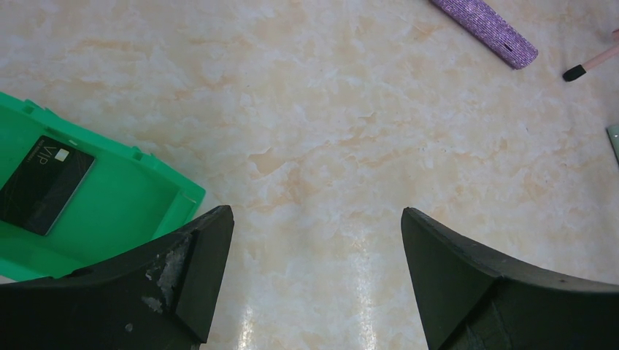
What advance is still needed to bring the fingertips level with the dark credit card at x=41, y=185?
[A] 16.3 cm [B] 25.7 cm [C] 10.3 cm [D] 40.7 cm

[C]

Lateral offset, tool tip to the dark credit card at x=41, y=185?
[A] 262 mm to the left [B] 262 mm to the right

[A]

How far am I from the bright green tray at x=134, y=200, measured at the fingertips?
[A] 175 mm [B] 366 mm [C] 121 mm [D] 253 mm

[D]

